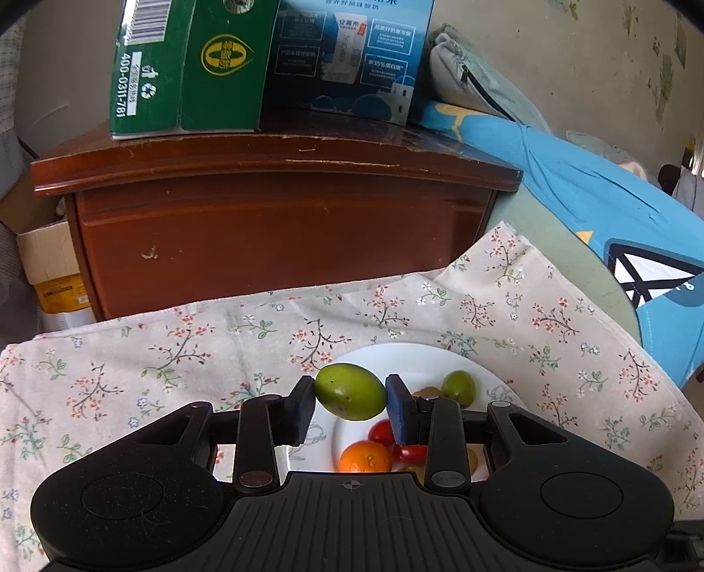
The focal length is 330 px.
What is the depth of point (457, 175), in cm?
30.0
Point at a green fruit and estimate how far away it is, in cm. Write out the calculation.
Location: (350, 392)
Opposite edges: (340, 417), (361, 367)
Size in pixels = √((361 − 340)² + (417 − 367)²) = 54 px
Actual size ≈ 2.4 cm
Distance = focal length × actual size ÷ size in pixels = 330 × 2.4 ÷ 54 = 14.7 cm
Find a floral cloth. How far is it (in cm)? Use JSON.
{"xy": [79, 388], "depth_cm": 19.3}
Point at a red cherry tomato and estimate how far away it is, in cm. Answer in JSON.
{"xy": [379, 434], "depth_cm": 20.7}
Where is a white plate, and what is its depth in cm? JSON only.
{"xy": [421, 366], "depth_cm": 28.0}
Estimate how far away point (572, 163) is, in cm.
27.6
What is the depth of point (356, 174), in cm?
27.0
